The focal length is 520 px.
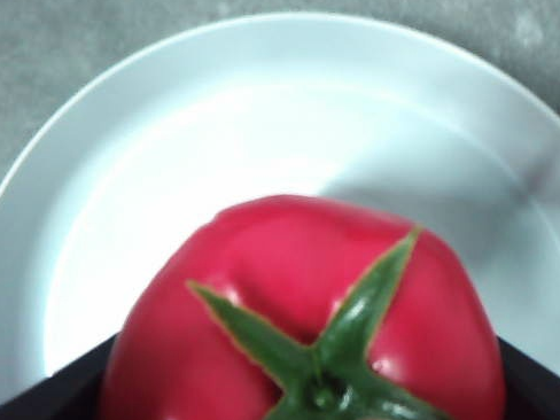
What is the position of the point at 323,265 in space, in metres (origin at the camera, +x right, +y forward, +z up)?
(0.007, 0.079, -0.009)

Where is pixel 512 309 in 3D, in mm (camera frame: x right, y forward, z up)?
(62, 137, -27)

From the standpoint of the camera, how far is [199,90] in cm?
15.2

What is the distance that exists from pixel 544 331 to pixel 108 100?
13.6cm

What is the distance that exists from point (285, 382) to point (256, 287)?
1.5cm

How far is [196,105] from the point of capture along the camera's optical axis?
154 millimetres

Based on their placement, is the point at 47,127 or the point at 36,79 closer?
the point at 47,127

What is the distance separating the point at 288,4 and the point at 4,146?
10.3cm

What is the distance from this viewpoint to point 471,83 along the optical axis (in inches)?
5.17

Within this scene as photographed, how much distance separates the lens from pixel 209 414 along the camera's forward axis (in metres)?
0.072

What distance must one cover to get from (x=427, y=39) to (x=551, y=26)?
0.040 metres

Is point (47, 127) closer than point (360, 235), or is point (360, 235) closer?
point (360, 235)

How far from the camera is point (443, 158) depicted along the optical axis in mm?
141

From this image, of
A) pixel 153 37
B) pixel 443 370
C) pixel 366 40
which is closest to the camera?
pixel 443 370

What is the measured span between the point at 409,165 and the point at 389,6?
0.156ft

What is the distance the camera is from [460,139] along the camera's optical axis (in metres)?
0.139

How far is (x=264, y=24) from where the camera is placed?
0.140 meters

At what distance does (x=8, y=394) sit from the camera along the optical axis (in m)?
0.158

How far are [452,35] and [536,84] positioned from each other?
0.027 metres

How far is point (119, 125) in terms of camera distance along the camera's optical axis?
156 mm

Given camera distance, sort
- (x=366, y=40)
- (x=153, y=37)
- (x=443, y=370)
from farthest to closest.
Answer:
1. (x=153, y=37)
2. (x=366, y=40)
3. (x=443, y=370)

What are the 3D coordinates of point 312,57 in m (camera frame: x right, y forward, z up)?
(0.009, 0.144, 0.042)

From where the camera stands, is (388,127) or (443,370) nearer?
(443,370)
